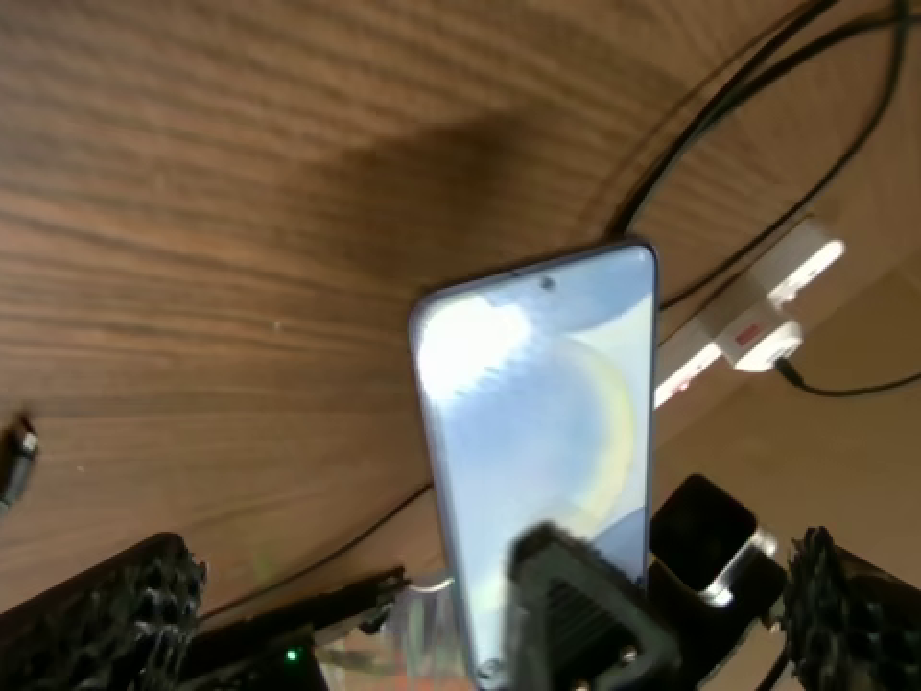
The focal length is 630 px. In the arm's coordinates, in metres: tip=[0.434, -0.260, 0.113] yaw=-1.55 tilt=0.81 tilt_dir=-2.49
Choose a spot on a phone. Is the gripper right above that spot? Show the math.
Phone: pixel (534, 336)
Spot straight below the gripper: (227, 103)
Offset right in the image ≈ 0.041 m
Offset up in the image ≈ -0.043 m
Image right, in the arm's axes = (cos(yaw), sin(yaw)) = (cos(-1.55), sin(-1.55)) = (0.021, -1.000)
Image up, in the arm's axes = (-sin(yaw), cos(yaw)) = (1.000, 0.021)
Move = offset right * image right + offset up * image up = 0.041 * (0.021, -1.000) + (-0.043) * (1.000, 0.021) = (-0.042, -0.042) m
Goal = tip + move = (0.434, -0.260) + (-0.042, -0.042) = (0.392, -0.302) m
Length of the move = sqrt((-0.042)^2 + (-0.042)^2) = 0.059 m
Lined up (within 0.02 m)? 0.059 >= 0.02, so no
